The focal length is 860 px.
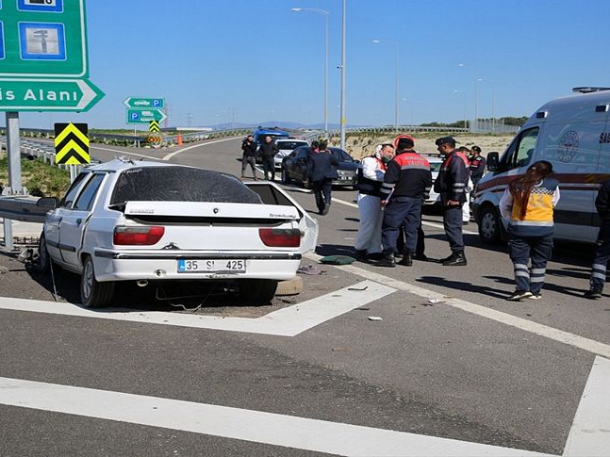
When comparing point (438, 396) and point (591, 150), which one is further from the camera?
point (591, 150)

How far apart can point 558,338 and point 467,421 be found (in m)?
2.78

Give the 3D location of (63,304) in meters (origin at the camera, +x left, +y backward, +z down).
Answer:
(2.55, -9.03, 0.81)

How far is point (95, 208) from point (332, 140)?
2825 inches

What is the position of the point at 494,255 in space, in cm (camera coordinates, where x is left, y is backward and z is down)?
(-311, -1423, 45)

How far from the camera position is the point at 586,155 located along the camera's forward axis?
1313 centimetres

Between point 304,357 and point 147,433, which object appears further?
point 304,357

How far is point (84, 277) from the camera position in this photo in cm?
888

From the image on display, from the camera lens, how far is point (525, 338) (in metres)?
7.75

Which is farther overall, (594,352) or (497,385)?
(594,352)

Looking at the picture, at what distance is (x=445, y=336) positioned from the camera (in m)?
7.78

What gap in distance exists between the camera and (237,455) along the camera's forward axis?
15.2 feet

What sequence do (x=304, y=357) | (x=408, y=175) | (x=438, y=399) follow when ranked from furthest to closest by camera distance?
(x=408, y=175) > (x=304, y=357) > (x=438, y=399)

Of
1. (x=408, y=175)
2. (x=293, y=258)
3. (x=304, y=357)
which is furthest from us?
(x=408, y=175)

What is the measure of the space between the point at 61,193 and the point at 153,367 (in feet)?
61.7

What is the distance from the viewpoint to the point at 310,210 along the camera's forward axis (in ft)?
71.7

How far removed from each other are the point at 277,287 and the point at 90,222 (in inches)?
89.9

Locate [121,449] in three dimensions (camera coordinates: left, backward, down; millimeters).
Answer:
(1003, -4673, 1208)

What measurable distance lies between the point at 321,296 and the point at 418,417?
462 cm

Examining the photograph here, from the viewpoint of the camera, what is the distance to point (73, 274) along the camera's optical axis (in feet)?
36.2

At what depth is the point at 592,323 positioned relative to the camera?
8.55 m

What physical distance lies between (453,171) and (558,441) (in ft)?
25.1

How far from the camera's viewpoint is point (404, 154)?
12.5 metres
